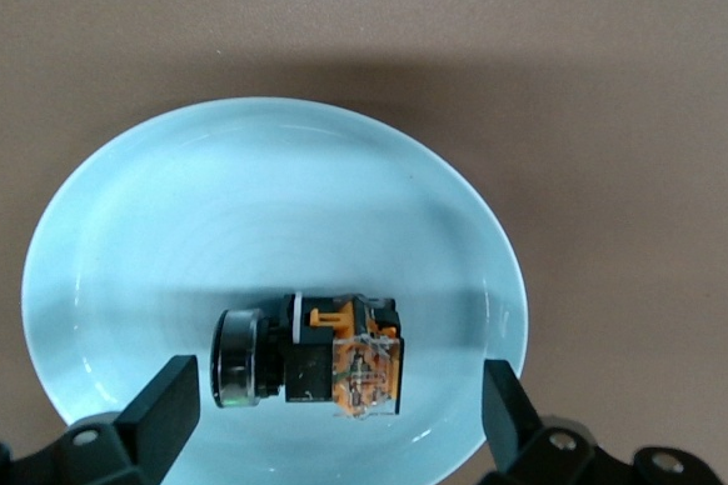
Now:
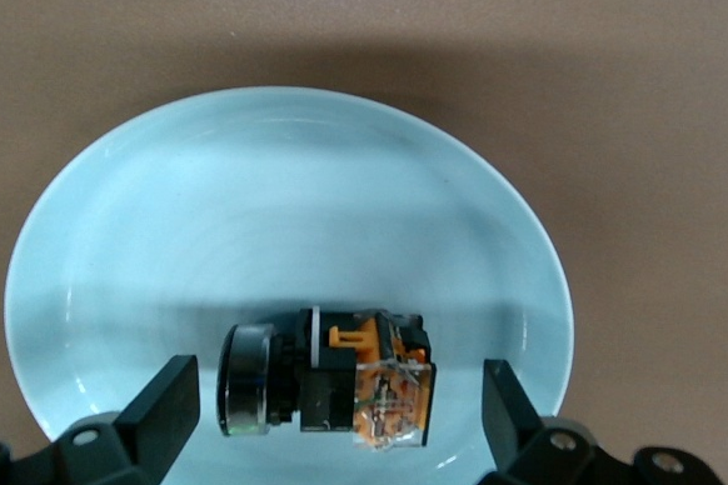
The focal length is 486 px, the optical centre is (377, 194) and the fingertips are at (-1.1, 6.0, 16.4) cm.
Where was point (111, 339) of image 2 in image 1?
[116, 326]
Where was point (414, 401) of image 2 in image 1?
[386, 373]
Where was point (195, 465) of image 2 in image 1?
[194, 443]
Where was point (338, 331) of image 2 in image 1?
[318, 313]
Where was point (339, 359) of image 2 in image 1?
[318, 336]
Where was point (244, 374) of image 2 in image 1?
[234, 352]
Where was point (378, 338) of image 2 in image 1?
[354, 318]
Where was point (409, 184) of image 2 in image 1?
[380, 182]
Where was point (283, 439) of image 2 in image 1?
[271, 409]
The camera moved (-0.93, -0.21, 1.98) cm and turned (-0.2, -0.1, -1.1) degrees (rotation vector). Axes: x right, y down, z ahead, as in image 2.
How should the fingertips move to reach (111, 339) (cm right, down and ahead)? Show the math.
In image 1: (116, 326)
Lens distortion: small
Corrected for the turn = (116, 326) rotated by (0.2, 0.1, 1.1) degrees = (115, 319)
Parallax in y = 319 - 339 = -20 px
Pixels from centre = 319 - 194 = 125 px
Depth = (focal length * move down - pixels from centre * move ahead) / parallax = (486 * (-0.21) - 125 * 1.98) / (-20) = (-102.06 - 247.5) / (-20) = -349.56 / (-20) = 17.5 cm
Right of the camera = (x - centre x) * depth / focal length = (111 - 377) * 17.5 / 486 = -9.6 cm
Down from the camera = (y - centre y) * depth / focal length = (339 - 194) * 17.5 / 486 = 5.2 cm
Offset = (right, down, depth) - fingertips = (-9.6, 5.2, 17.5) - (-1.1, 6.0, 16.4) = (-8.5, -0.8, 1.1) cm
Is that point where the fingertips would close? no
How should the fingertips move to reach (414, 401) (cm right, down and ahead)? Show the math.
In image 1: (386, 373)
Lens distortion: small
Corrected for the turn = (386, 373) rotated by (0.2, 0.1, 1.1) degrees = (383, 371)
Parallax in x = 383 - 414 = -31 px
Pixels from centre = 383 - 377 = 6 px
Depth = (focal length * move right - pixels from centre * move ahead) / parallax = (486 * (-0.93) - 6 * 1.98) / (-31) = (-451.98 - 11.88) / (-31) = -463.86 / (-31) = 15.0 cm
Right of the camera = (x - centre x) * depth / focal length = (414 - 377) * 15.0 / 486 = 1.1 cm
Down from the camera = (y - centre y) * depth / focal length = (401 - 194) * 15.0 / 486 = 6.4 cm
Offset = (right, down, depth) - fingertips = (1.1, 6.4, 15.0) - (-1.1, 6.0, 16.4) = (2.2, 0.4, -1.4) cm
Is that point where the fingertips would close? maybe
